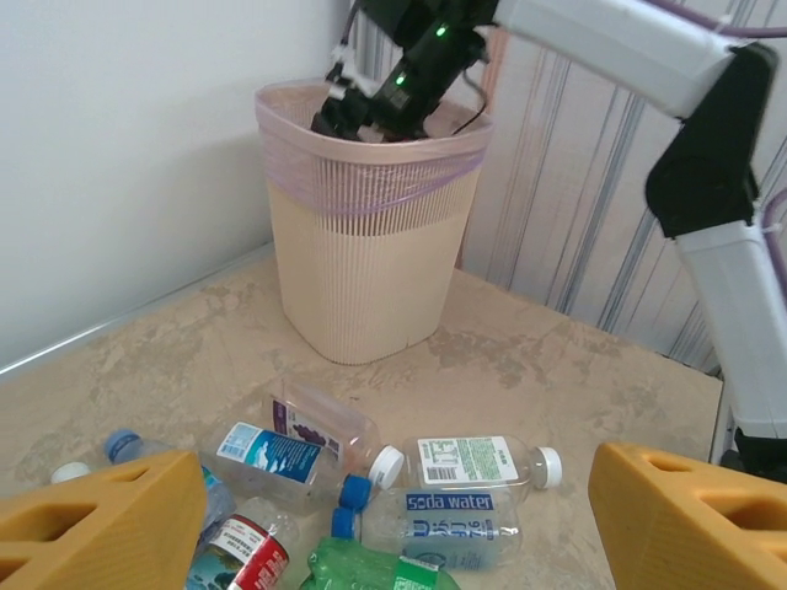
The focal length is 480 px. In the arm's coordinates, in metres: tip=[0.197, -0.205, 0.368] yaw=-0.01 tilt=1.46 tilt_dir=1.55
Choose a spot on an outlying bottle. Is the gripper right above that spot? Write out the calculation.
Outlying bottle: at (474, 465)
Going straight down, the gripper lands: below the image
Offset right in the image ≈ 0.109 m
Offset up in the image ≈ 0.248 m
Image right, in the arm's axes = (cos(yaw), sin(yaw)) = (cos(-0.01), sin(-0.01)) = (1.000, -0.010)
Image up, in the arm's axes = (-sin(yaw), cos(yaw)) = (0.010, 1.000)
Move = offset right * image right + offset up * image up = 0.109 * (1.000, -0.010) + 0.248 * (0.010, 1.000) = (0.111, 0.247) m
Target = tip + move = (0.197, -0.205) + (0.111, 0.247) = (0.308, 0.042) m
Length of the move = sqrt(0.111^2 + 0.247^2) = 0.271 m
Lined up (within 0.02 m)? 0.271 >= 0.02, so no
